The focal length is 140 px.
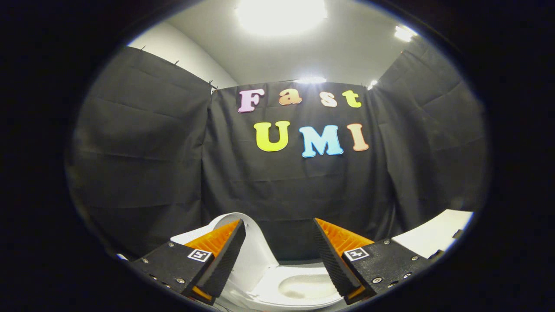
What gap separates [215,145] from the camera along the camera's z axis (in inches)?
48.19

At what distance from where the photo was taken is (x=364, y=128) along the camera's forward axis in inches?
48.96

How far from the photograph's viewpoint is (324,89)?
144.9 centimetres

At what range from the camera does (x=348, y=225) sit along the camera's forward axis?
3.293ft

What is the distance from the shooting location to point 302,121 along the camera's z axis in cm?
130.9

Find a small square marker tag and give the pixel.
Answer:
(199,255)

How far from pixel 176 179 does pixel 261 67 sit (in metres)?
2.895

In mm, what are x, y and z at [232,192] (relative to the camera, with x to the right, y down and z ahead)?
(-418, 293, 1126)

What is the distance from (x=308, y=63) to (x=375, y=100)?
1846mm

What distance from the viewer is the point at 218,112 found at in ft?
4.375

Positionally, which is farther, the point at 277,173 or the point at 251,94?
the point at 251,94

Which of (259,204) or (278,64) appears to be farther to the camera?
(278,64)

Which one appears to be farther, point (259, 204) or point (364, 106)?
point (364, 106)

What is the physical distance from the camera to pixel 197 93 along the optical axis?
118.0 cm

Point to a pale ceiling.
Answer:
(347,47)

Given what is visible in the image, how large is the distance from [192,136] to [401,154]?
6.198ft

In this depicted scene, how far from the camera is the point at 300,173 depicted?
3.755 ft

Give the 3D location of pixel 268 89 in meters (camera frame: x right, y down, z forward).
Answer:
(-0.166, -0.993, 1.477)

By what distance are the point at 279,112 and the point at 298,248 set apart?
4.805ft
